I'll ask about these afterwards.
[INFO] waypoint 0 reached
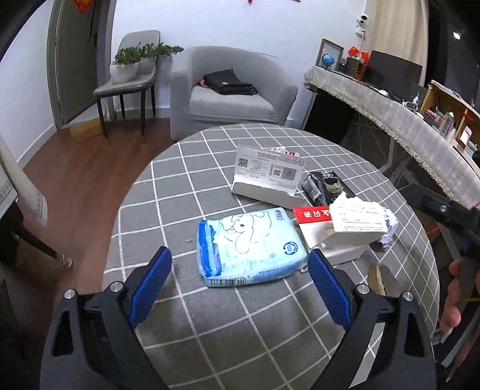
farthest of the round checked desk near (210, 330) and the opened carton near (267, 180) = The opened carton
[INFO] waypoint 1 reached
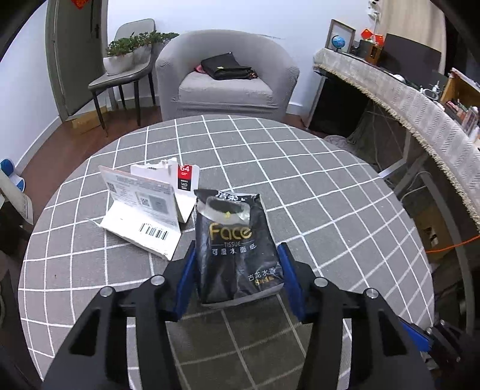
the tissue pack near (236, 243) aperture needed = 5.0 cm
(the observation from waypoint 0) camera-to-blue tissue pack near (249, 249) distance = 12.5 cm
